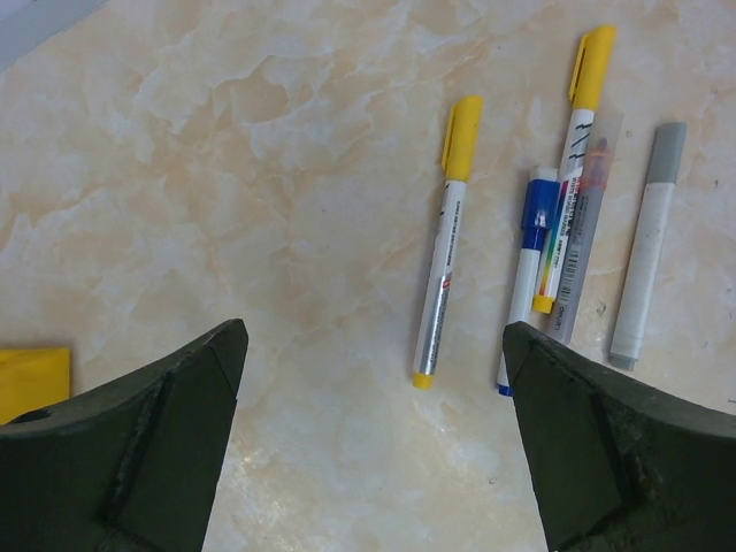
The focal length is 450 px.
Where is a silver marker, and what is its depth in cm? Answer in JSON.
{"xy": [437, 299], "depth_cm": 21.3}
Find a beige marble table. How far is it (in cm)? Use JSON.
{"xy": [231, 173], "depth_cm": 22.1}
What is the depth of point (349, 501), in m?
0.221
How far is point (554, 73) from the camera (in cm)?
22.4
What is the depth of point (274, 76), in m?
0.221
